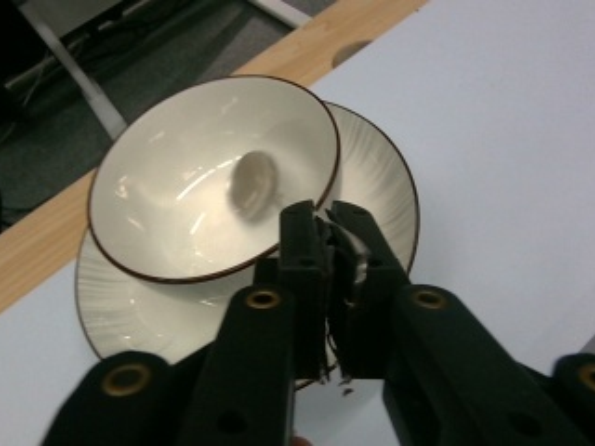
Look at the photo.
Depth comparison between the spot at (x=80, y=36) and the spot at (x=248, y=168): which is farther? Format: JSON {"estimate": "spot at (x=80, y=36)"}
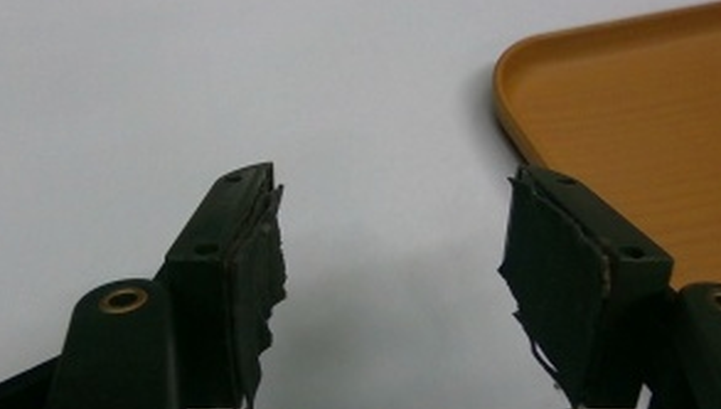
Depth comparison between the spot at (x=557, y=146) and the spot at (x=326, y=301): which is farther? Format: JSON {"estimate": "spot at (x=557, y=146)"}
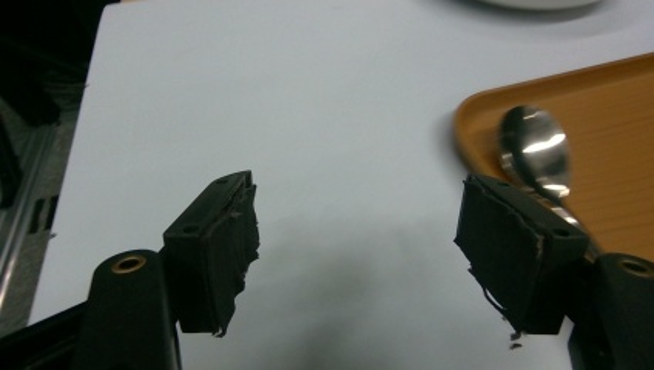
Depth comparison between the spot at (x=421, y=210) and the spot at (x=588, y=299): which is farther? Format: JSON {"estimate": "spot at (x=421, y=210)"}
